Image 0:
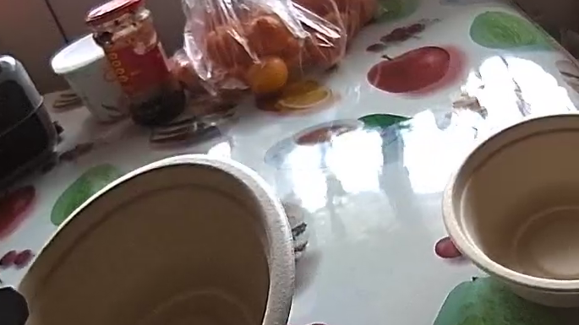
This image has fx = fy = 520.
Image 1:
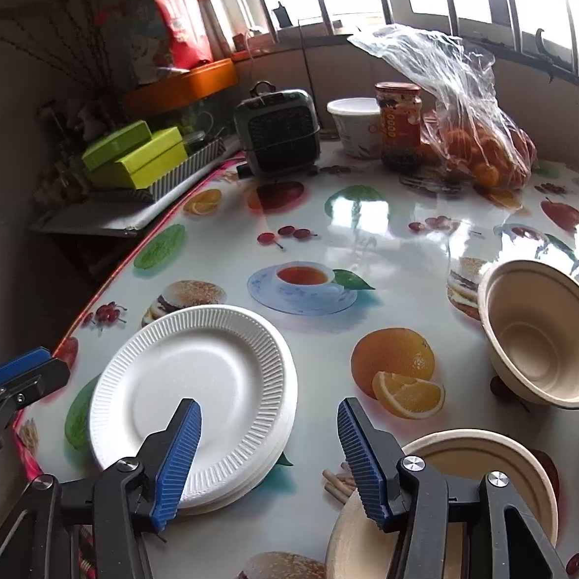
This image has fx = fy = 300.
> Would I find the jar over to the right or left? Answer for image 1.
right
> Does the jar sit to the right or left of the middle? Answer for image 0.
left
